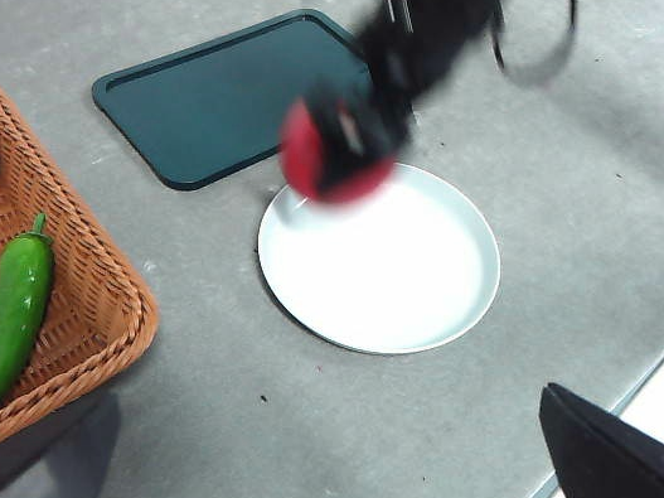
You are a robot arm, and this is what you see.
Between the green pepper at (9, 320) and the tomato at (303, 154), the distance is 213 millimetres.
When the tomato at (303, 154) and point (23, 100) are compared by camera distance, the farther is point (23, 100).
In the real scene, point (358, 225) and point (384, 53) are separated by 146 millimetres, point to point.
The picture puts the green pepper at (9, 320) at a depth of 350 millimetres.
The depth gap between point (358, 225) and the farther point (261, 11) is 180 millimetres.
